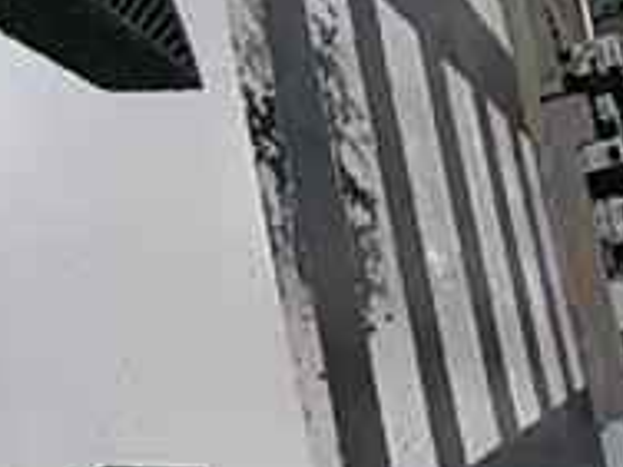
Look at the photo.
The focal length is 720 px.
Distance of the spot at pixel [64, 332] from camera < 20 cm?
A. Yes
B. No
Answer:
B
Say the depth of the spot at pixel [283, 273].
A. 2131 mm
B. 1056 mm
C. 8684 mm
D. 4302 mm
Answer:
A
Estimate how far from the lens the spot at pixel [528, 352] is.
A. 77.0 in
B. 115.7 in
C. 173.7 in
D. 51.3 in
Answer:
C
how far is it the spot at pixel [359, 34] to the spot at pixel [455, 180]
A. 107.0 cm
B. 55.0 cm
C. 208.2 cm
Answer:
A
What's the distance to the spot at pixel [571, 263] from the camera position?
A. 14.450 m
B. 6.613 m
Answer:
B
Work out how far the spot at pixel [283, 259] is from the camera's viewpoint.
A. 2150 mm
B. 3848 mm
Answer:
A
